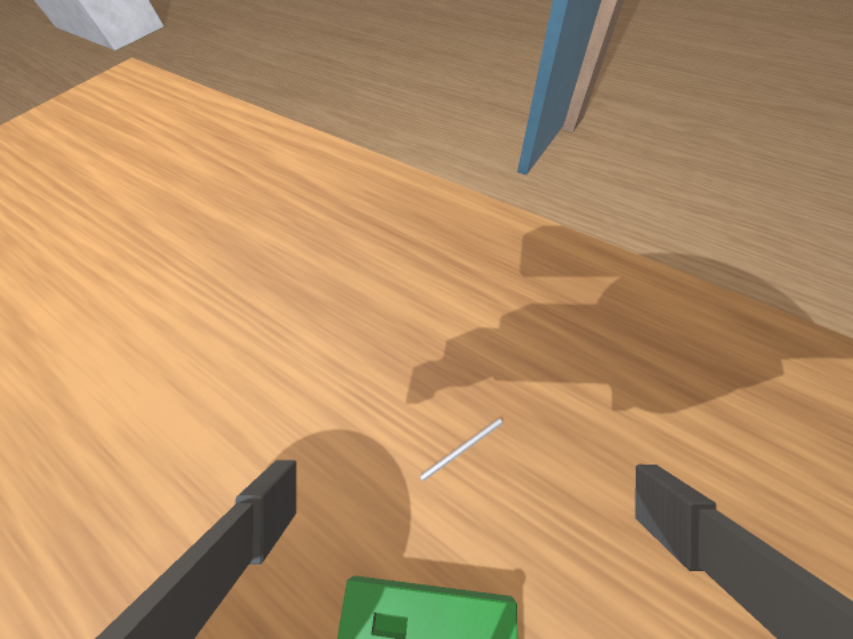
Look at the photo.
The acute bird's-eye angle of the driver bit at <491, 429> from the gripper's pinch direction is 34 degrees.
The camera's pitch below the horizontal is 61 degrees.
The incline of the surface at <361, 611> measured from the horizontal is 0 degrees.
